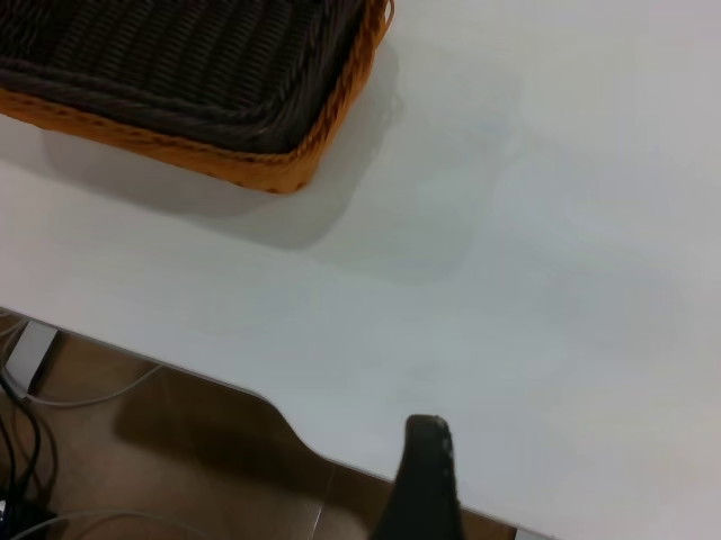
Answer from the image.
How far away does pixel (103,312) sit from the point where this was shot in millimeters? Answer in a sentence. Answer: Seen from the camera, pixel (103,312) lies at a depth of 484 millimeters.
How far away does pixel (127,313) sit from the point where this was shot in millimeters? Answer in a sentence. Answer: Seen from the camera, pixel (127,313) lies at a depth of 483 millimeters.
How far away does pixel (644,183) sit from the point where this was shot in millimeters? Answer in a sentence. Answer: Seen from the camera, pixel (644,183) lies at a depth of 495 millimeters.
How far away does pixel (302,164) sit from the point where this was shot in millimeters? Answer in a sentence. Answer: Seen from the camera, pixel (302,164) lies at a depth of 423 millimeters.
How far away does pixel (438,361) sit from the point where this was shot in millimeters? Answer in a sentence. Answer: Seen from the camera, pixel (438,361) lies at a depth of 459 millimeters.
